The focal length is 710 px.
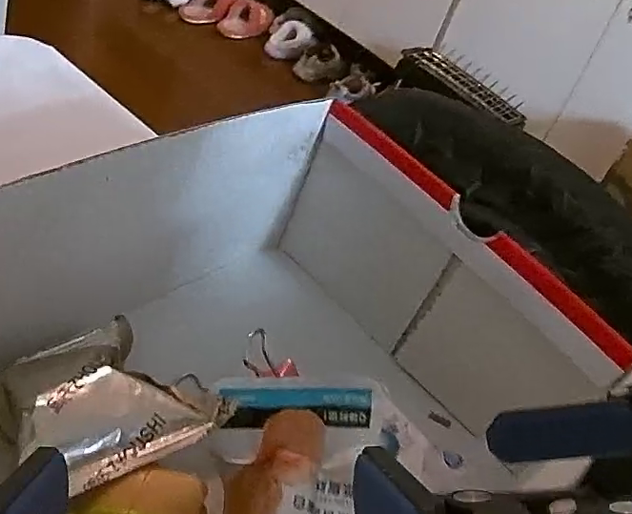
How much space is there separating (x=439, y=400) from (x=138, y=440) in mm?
188

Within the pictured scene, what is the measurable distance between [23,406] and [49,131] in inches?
10.17

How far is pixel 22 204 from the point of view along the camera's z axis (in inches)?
9.97

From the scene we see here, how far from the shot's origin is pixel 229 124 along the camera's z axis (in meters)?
0.324

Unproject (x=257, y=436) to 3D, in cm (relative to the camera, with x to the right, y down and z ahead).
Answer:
(-2.3, 7.2, 28.2)

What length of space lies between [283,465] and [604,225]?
0.388 metres

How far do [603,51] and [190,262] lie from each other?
1.596 m

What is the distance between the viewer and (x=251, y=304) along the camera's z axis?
39.4cm

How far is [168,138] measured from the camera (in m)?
0.298

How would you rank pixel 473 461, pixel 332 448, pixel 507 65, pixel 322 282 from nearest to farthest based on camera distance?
pixel 332 448 < pixel 473 461 < pixel 322 282 < pixel 507 65

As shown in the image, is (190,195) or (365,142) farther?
(365,142)

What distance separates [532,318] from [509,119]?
155.8cm

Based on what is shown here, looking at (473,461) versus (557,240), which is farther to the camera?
(557,240)

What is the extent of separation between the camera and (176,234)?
1.145ft

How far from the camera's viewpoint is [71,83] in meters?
0.499

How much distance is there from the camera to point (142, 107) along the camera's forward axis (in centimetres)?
186.8

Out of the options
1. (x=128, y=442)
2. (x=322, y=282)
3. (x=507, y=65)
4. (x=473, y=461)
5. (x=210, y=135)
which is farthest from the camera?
(x=507, y=65)

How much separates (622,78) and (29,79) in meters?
1.553

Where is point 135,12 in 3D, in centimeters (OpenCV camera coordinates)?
(-59.0, -83.5, 227.3)

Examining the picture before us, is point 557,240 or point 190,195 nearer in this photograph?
point 190,195

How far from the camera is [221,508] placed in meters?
0.273

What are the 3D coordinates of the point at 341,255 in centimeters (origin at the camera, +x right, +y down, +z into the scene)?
(1.5, -0.1, 40.4)

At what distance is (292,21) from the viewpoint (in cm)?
230.5
